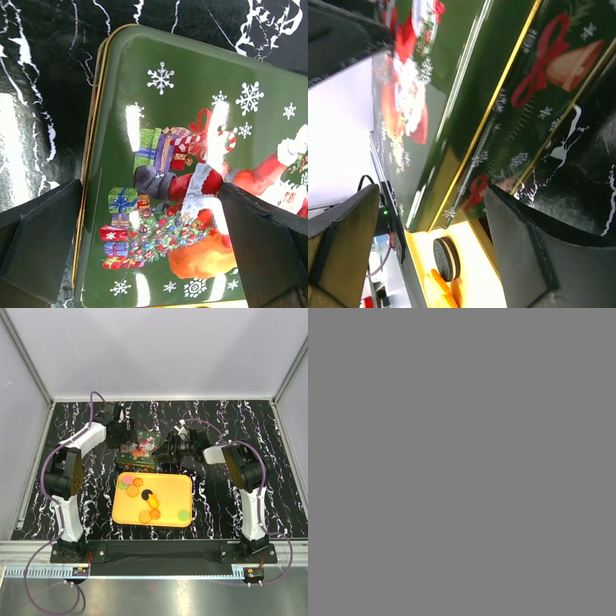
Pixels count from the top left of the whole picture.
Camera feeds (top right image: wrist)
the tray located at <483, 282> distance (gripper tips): 11.9 centimeters
